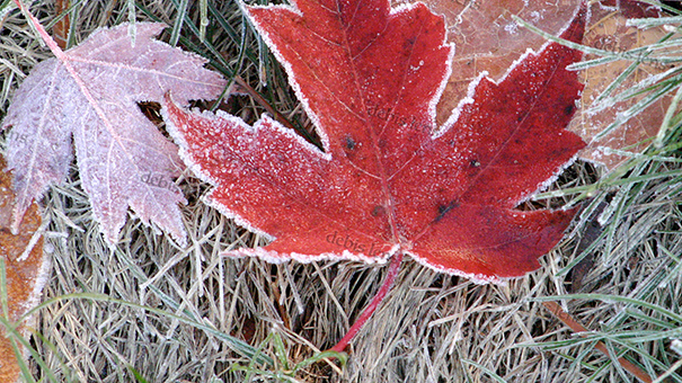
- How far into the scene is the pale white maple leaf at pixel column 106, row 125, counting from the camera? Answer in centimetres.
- About 18.3 cm.
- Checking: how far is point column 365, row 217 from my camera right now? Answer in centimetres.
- About 17.4 cm.
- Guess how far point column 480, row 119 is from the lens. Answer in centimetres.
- About 17.2 cm.
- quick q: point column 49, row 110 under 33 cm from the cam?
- Yes.
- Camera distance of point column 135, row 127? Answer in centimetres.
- About 18.4 cm.
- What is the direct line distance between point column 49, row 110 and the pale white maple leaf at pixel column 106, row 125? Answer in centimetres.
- About 1.4 cm.
